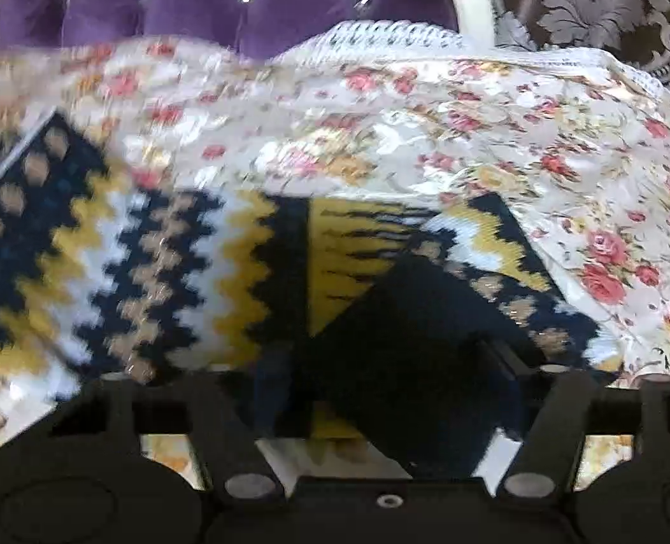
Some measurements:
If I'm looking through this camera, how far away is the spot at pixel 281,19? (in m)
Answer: About 0.347 meters.
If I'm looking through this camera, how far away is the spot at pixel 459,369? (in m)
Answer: About 0.136 meters.
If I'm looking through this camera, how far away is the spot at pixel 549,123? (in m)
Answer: About 0.302 meters.
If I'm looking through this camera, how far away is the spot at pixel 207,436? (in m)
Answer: About 0.072 meters.
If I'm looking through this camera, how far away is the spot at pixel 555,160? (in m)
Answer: About 0.266 meters.
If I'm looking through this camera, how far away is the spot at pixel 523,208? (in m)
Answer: About 0.227 meters.
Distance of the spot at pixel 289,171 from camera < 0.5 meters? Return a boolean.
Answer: True
